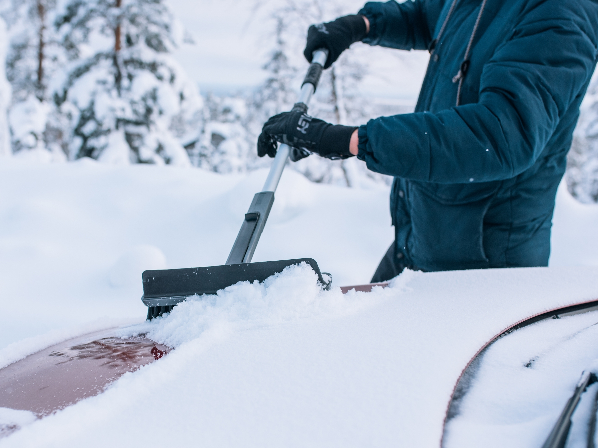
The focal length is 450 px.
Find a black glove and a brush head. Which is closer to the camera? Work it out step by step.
Black glove: pixel (304, 136), depth ~ 111.6 cm
Brush head: pixel (211, 279), depth ~ 87.8 cm
Comparison: 87.8 < 111.6
Closer: brush head
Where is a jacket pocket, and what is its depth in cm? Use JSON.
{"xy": [449, 226], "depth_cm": 116.6}
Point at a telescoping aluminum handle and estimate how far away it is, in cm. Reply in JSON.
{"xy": [272, 178], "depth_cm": 121.6}
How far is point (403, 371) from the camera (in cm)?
62.5
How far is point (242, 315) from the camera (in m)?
0.801
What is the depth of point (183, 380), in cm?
63.7
